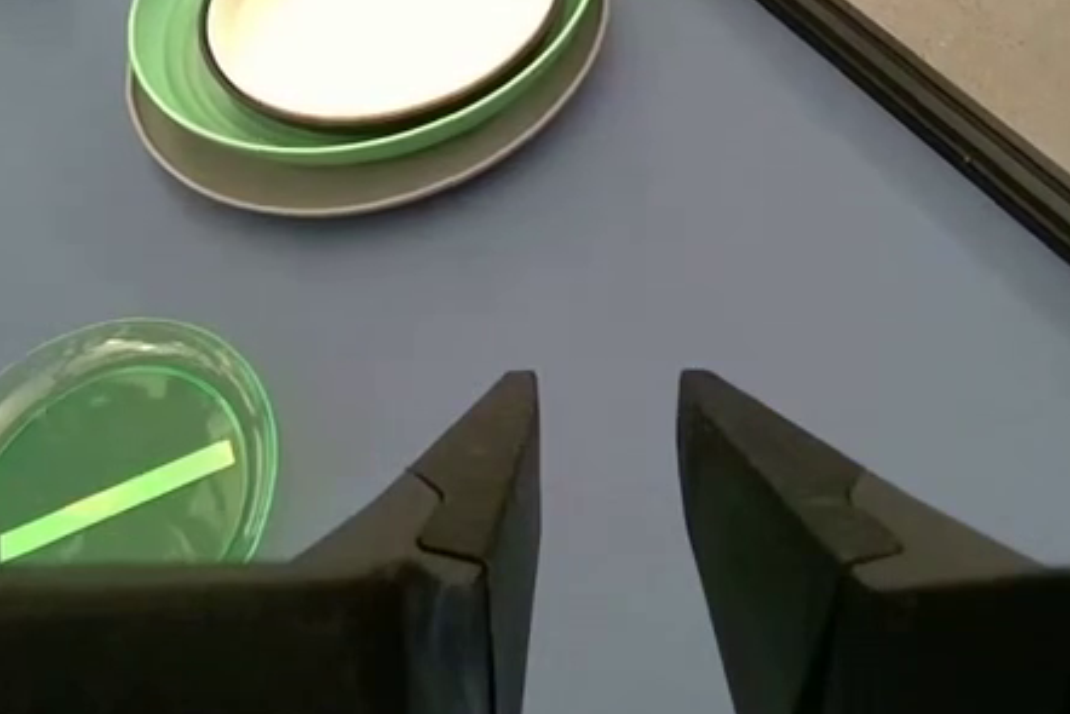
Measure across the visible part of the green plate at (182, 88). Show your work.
Physical size: about 24.4 cm
Edge pixels: (131, 10), (584, 10)
Size in pixels = 584 - 131 = 453 px
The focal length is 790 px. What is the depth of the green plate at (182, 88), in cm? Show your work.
Distance = focal length * physical size / size in pixels = 790 * 24.4 / 453 = 42.6 cm
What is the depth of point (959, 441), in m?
0.293
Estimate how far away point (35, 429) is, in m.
0.339
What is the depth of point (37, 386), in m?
0.350
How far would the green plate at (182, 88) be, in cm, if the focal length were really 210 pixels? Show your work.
Distance = focal length * physical size / size in pixels = 210 * 24.4 / 453 = 11.3 cm
